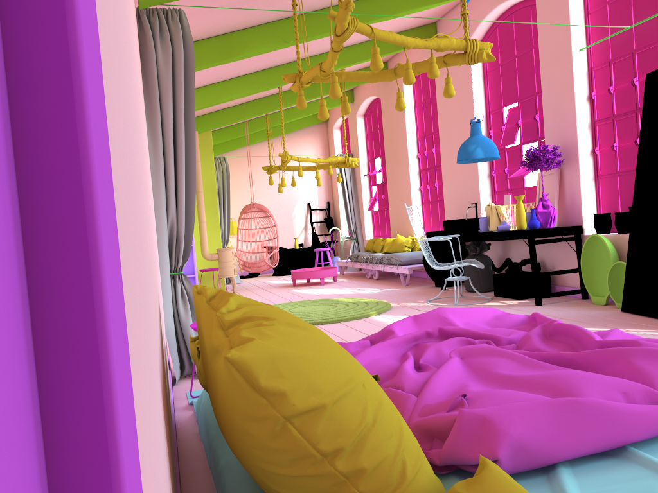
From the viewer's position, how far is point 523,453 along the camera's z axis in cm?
161

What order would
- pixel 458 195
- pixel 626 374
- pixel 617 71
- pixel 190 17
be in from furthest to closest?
pixel 458 195
pixel 617 71
pixel 190 17
pixel 626 374

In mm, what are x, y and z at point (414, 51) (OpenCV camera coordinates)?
(1473, -3462, 9786)

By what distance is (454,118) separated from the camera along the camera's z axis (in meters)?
8.71

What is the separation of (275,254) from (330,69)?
6368mm

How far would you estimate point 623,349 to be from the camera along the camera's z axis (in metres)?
2.12

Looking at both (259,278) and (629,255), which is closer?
(629,255)

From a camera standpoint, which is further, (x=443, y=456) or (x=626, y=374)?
(x=626, y=374)

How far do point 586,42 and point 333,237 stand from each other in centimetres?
943

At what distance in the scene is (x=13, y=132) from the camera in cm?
17

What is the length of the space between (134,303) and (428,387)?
67.9 inches

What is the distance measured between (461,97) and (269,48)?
3.45m

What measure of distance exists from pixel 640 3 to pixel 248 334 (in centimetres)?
595

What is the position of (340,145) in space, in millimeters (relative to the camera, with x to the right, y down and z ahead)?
(305, -2765, 14621)

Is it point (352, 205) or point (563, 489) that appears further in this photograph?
point (352, 205)

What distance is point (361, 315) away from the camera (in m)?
6.17

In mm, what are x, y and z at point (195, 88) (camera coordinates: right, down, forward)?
(-1860, -2302, 7951)

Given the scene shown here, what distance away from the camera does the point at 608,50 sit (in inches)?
236

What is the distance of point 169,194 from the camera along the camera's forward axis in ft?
13.9

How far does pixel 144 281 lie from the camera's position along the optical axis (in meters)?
0.75

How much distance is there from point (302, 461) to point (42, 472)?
117 cm

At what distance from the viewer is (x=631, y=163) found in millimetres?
5838

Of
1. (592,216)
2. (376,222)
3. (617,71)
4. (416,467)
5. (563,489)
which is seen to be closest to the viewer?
(416,467)
